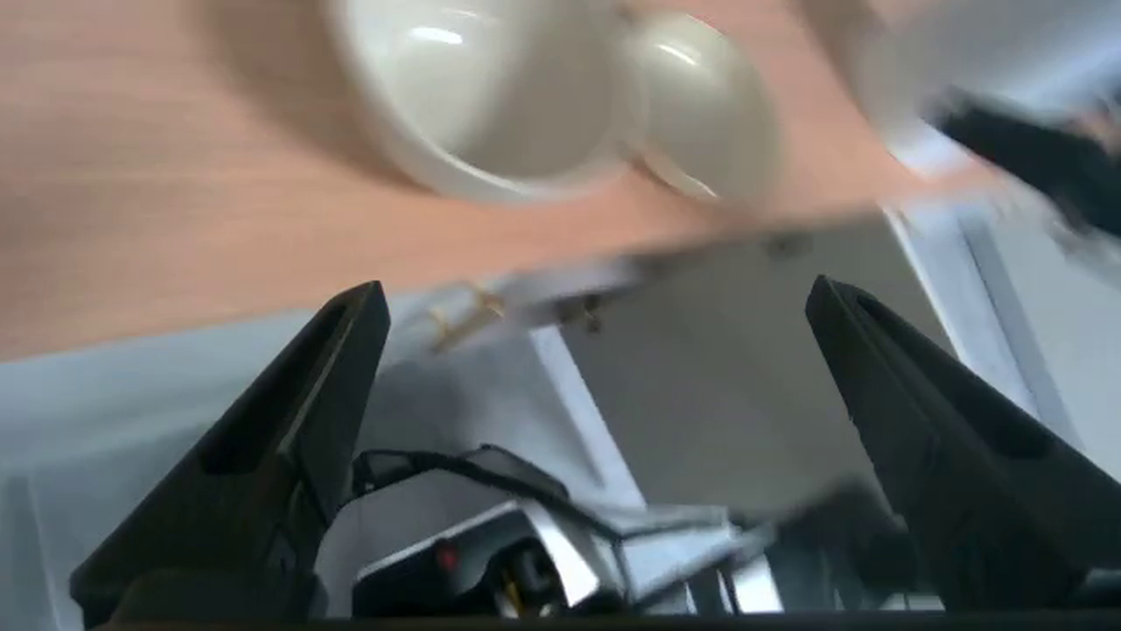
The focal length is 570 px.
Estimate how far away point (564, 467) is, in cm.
116.3
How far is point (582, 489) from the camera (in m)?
1.179
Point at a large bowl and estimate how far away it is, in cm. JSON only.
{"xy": [496, 81], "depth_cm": 32.4}
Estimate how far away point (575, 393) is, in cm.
119.9
